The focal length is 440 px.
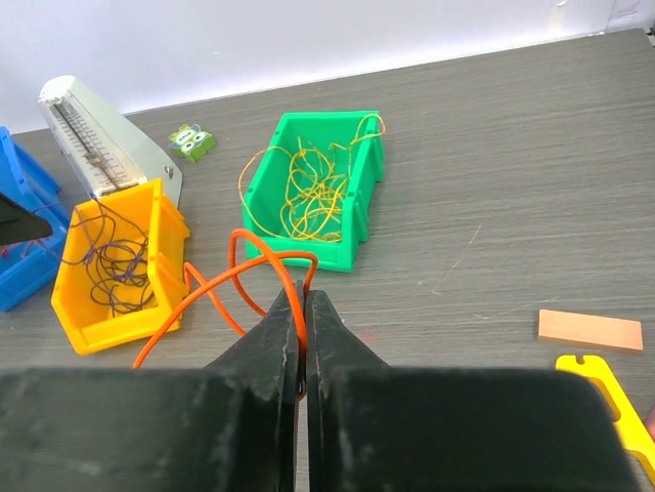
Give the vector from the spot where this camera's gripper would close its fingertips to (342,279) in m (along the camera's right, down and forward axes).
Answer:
(0.024, 0.018, 0.326)

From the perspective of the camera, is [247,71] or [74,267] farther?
[247,71]

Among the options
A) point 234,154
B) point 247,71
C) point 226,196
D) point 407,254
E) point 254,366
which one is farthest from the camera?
point 247,71

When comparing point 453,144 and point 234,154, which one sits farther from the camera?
point 234,154

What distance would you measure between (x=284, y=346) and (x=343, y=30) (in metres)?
0.66

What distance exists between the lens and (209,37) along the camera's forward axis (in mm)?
677

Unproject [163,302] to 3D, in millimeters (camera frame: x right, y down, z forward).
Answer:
(-169, 59, 450)

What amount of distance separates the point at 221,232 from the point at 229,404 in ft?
1.75

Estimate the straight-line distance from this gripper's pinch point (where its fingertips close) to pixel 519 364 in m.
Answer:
0.30

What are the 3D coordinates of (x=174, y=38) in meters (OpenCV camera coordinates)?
(-0.240, -0.325, 0.684)

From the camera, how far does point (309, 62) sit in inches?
27.47

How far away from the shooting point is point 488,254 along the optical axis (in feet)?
1.48

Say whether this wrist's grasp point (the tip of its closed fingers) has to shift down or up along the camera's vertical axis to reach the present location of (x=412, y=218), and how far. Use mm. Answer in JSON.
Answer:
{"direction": "up", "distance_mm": 48}

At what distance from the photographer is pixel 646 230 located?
16.81 inches

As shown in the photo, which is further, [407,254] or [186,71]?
[186,71]

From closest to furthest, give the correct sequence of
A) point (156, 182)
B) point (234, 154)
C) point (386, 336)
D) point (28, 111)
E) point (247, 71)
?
1. point (386, 336)
2. point (156, 182)
3. point (234, 154)
4. point (247, 71)
5. point (28, 111)

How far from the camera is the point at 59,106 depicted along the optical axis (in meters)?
0.47

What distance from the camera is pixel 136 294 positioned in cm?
52.7

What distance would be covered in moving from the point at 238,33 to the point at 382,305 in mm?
483

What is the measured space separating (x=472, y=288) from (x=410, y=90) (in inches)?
12.77

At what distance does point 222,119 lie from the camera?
0.70m

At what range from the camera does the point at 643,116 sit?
0.51 meters

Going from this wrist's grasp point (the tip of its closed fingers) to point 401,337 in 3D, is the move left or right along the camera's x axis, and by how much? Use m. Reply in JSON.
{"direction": "right", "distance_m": 0.078}

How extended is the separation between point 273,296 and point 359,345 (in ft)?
1.30

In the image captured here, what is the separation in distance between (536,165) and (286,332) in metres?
0.48

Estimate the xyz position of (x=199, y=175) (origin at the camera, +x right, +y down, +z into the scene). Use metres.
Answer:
(-0.185, -0.101, 0.632)

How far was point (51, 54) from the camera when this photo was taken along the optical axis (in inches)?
28.44
